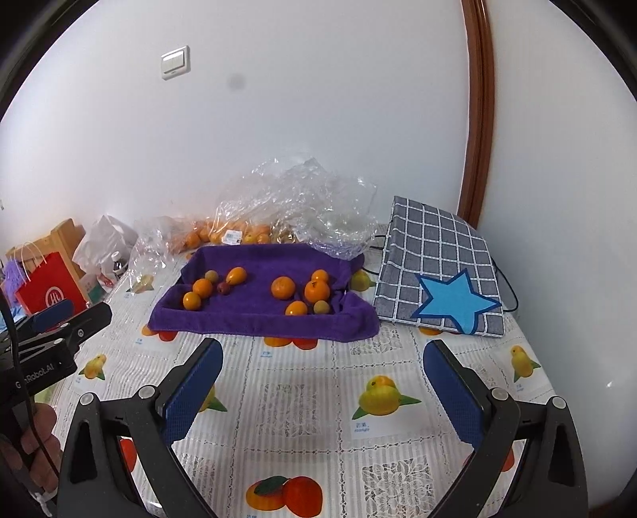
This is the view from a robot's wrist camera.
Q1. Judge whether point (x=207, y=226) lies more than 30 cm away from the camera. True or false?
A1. true

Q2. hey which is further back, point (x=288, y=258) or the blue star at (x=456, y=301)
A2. point (x=288, y=258)

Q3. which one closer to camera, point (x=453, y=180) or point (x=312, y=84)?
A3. point (x=312, y=84)

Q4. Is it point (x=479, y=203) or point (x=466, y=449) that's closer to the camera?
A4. point (x=466, y=449)

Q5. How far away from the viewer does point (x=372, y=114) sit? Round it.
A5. 51 cm

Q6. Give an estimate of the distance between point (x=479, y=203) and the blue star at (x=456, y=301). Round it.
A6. 39 cm

